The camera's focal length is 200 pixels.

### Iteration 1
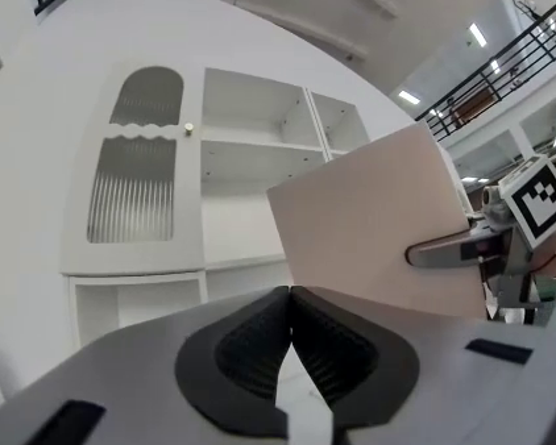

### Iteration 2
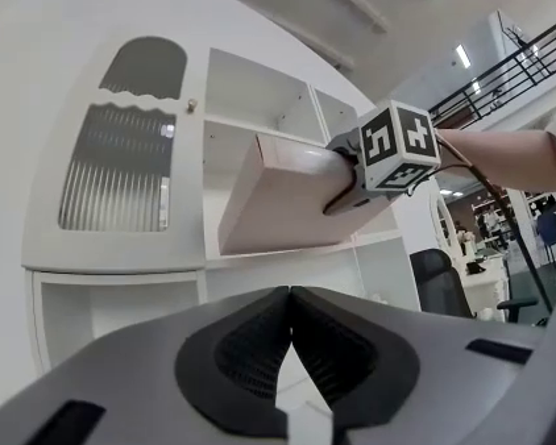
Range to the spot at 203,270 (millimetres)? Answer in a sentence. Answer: It's about 318mm away.
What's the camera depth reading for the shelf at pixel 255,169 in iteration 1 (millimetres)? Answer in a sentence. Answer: That's 637mm.
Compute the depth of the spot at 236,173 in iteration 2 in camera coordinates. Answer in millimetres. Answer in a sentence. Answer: It's about 636mm away.
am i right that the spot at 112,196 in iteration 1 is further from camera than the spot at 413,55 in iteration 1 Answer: no
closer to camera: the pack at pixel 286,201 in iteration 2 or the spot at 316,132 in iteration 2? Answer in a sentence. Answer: The closer one is the pack at pixel 286,201 in iteration 2.
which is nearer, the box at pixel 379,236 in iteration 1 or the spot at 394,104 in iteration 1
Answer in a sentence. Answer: The box at pixel 379,236 in iteration 1 is nearer the lens.
